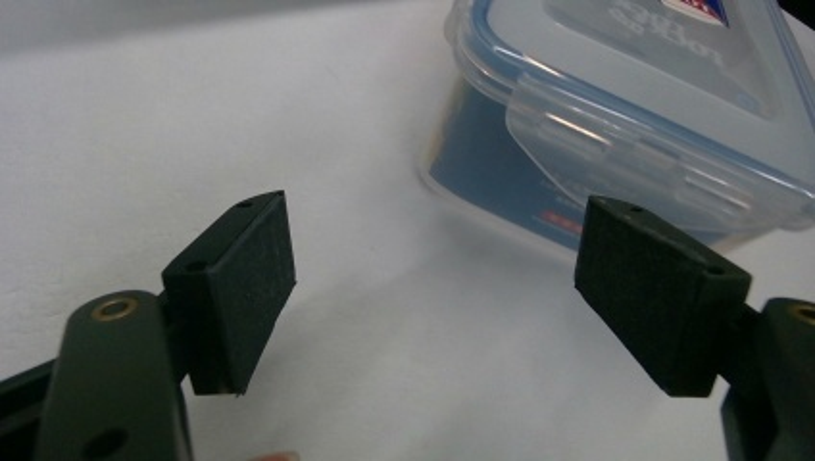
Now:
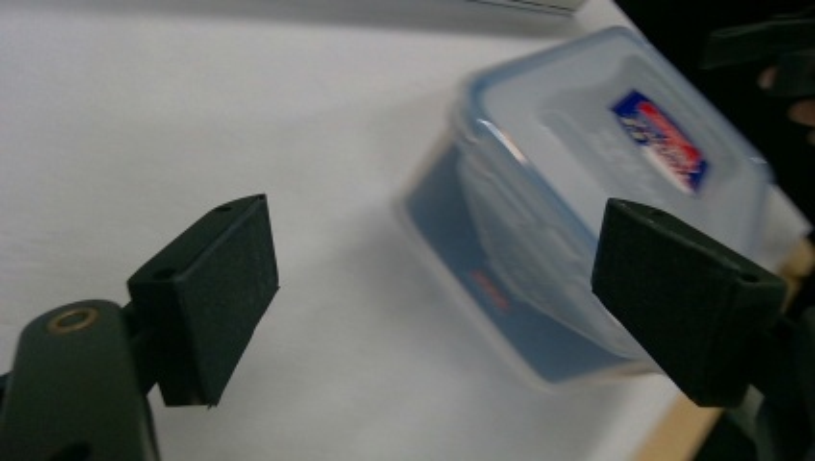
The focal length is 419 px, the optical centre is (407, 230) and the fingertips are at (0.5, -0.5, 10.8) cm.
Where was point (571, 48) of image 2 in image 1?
out of view
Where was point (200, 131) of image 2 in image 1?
[205, 142]
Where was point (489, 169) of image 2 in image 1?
[539, 109]
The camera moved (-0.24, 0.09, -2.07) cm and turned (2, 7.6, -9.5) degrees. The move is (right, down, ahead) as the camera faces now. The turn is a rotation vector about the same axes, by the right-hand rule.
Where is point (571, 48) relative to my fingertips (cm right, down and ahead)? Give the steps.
In image 1: out of view, so can't triangulate
Depth ≈ 20.1 cm
Right of the camera = (x - centre x) * depth / focal length = (571 - 407) * 20.1 / 419 = 7.9 cm
Down from the camera = (y - centre y) * depth / focal length = (48 - 230) * 20.1 / 419 = -8.7 cm
Offset = (right, down, depth) - fingertips = (7.9, -8.7, 20.1) - (0.5, -0.5, 10.8) = (7.4, -8.2, 9.3) cm
Between the fingers? no
